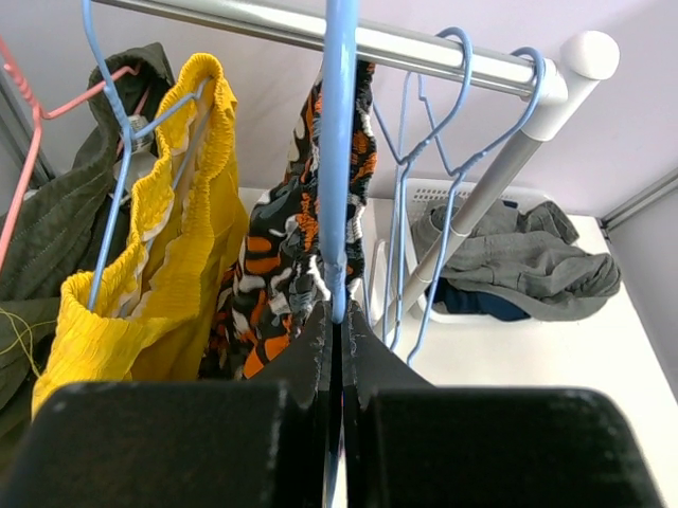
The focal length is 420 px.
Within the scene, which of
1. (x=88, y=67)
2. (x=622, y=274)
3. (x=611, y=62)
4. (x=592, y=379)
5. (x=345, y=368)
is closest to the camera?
(x=345, y=368)

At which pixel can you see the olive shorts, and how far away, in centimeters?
(53,212), 30.8 centimeters

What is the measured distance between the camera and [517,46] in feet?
1.79

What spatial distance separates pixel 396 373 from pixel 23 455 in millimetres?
61

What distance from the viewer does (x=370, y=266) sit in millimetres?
742

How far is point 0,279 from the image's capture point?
0.947 feet

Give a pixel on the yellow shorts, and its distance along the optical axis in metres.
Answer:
(180, 243), 0.390 metres

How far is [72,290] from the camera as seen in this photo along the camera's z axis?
0.24 m

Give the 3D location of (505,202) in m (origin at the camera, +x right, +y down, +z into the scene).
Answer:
(0.317, -0.102, 0.780)

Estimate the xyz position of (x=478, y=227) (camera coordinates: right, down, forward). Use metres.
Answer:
(0.231, -0.048, 0.683)

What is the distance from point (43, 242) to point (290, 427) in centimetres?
34.5

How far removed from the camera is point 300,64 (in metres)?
0.54

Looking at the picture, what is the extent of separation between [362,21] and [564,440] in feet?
0.73

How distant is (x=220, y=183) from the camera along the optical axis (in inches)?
16.14

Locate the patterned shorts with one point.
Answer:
(279, 265)

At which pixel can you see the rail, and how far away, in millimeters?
(445,53), 219 millimeters

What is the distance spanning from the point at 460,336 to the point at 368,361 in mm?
680

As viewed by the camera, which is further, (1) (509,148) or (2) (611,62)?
(1) (509,148)

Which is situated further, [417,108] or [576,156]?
[576,156]

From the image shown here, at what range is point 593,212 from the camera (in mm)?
968

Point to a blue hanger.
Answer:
(339, 159)

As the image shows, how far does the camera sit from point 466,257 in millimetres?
639
